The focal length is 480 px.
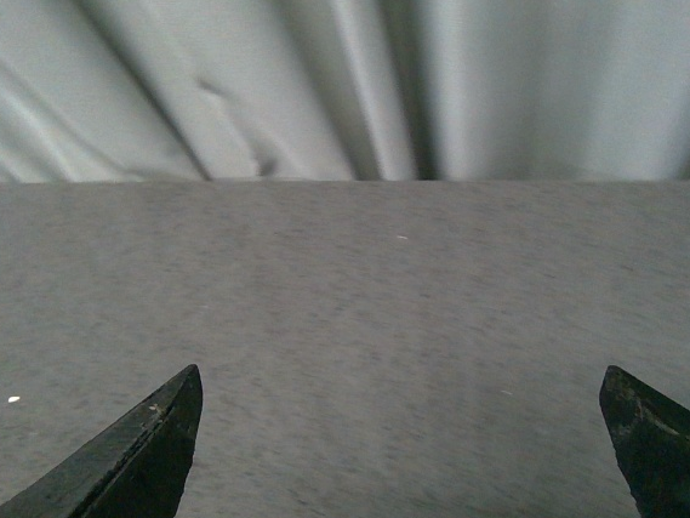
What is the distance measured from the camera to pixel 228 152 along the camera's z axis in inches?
18.13

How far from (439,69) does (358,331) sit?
196mm

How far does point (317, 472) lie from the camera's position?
28.6 cm

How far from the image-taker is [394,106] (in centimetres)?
37.3

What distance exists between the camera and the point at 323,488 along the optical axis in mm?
280

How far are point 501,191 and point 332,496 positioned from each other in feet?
0.854

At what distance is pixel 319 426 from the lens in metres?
0.304

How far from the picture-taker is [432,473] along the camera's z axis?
10.64 inches

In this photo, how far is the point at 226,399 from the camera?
13.03 inches

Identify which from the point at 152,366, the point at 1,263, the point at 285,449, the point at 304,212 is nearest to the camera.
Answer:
the point at 285,449

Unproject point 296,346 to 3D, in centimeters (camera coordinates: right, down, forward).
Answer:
(-3.4, 6.2, 34.4)

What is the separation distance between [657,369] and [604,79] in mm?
202

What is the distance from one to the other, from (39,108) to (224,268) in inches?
8.97

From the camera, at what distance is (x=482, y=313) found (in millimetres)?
326

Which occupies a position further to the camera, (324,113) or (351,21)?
(324,113)

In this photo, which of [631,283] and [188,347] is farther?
[188,347]

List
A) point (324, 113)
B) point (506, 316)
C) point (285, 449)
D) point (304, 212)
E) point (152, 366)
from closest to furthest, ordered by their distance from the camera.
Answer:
1. point (285, 449)
2. point (506, 316)
3. point (152, 366)
4. point (324, 113)
5. point (304, 212)

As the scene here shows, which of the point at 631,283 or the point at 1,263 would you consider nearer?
the point at 631,283

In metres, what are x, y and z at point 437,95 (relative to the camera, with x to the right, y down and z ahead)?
(0.070, -0.124, 0.368)

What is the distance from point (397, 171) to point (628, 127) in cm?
18.0

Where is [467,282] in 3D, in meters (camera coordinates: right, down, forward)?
(0.088, 0.017, 0.344)

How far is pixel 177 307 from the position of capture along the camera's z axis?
0.392 metres

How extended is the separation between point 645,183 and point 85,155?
20.11 inches
